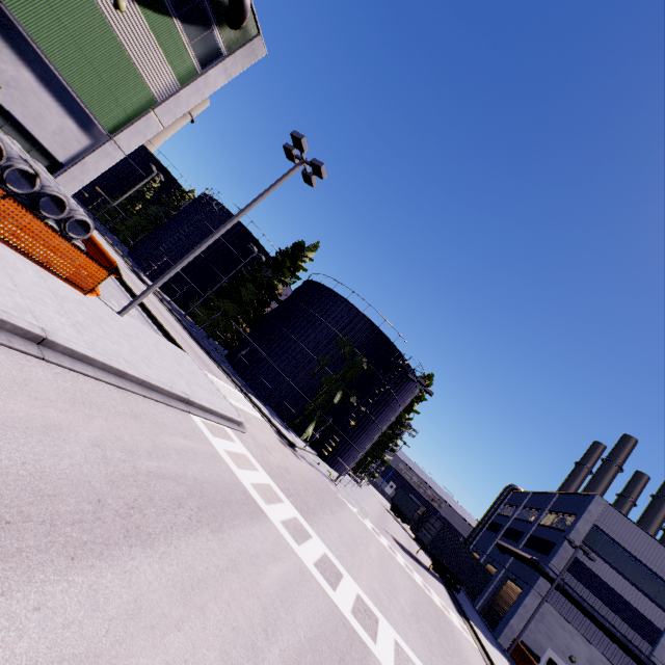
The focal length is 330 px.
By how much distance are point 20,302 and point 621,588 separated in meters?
42.2

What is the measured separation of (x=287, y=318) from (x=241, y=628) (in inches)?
1145

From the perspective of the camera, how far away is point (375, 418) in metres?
32.4

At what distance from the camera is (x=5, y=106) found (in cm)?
1347

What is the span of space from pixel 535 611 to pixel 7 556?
3553cm

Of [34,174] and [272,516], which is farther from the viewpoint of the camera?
[34,174]

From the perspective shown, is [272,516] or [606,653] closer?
[272,516]

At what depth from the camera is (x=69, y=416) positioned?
217 inches

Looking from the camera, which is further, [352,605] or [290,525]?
[290,525]

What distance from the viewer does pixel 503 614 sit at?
2994cm

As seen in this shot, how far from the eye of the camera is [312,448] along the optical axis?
29.5 metres

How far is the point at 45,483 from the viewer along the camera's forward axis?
4.06 meters

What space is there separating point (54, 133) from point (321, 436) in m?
26.2

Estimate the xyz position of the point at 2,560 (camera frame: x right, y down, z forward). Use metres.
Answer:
(-2.99, 2.07, 3.01)

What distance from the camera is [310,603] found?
23.1 ft

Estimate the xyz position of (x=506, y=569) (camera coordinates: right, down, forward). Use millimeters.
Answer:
(18157, 24769, 34688)

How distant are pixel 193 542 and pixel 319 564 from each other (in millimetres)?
5189

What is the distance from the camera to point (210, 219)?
39969 mm

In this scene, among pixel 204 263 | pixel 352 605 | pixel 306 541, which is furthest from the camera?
pixel 204 263

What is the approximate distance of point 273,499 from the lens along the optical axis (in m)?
10.6

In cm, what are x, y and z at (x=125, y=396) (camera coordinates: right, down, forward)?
(-492, 152, 789)

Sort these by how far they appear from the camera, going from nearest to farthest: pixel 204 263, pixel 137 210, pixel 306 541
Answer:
pixel 306 541 < pixel 204 263 < pixel 137 210

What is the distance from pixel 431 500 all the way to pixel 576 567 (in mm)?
47731
